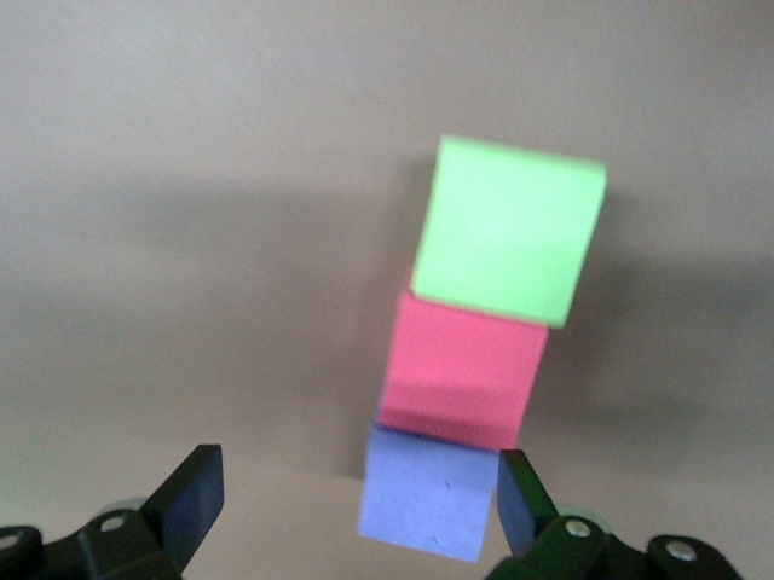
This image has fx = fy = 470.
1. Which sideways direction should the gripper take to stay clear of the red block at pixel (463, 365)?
left
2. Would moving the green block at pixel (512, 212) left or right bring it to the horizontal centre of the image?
left
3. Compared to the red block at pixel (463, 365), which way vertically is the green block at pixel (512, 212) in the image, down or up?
up
